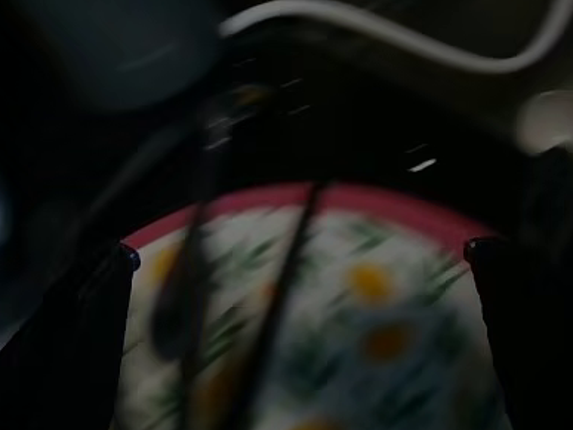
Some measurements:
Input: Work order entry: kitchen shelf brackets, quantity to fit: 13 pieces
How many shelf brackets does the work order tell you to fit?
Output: 13 pieces
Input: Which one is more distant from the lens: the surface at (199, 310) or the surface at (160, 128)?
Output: The surface at (160, 128).
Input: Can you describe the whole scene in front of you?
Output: The view is dark and blurry, with the two black fingers of a gripper at the left and right edges. Between them is a round item with a pink rim and a pattern of yellow-orange flowers and green leaves, with dark, thin shapes over it. A pale cord or tube curves across the dark background at the top.
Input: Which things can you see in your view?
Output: I can see a flower-patterned round item with a pink rim, a pale cord or tube, some dark thin shapes, a blurry greyish object at the upper left, a pale rounded object at the right, and two black gripper fingers.
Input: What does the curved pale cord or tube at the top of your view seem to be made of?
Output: Probably plastic or rubber
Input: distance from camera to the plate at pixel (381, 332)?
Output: About 20.1 cm.
